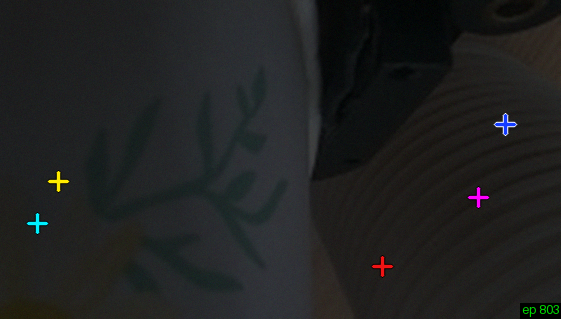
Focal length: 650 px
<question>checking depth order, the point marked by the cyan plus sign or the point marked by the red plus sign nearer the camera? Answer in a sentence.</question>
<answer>Of the point marked by the cyan plus sign and the point marked by the red plus sign, the one in front from the camera's view is the point marked by the cyan plus sign.</answer>
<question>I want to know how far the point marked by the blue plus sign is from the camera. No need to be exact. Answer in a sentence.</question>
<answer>The camera is separated from the point marked by the blue plus sign by 14 cm.</answer>
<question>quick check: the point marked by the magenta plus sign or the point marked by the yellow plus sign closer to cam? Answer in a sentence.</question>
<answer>Of the point marked by the magenta plus sign and the point marked by the yellow plus sign, the one in front from the camera's view is the point marked by the yellow plus sign.</answer>
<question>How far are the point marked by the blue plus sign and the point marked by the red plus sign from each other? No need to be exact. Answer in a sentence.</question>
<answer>A straight line from the point marked by the blue plus sign to the point marked by the red plus sign would be 4 cm long.</answer>
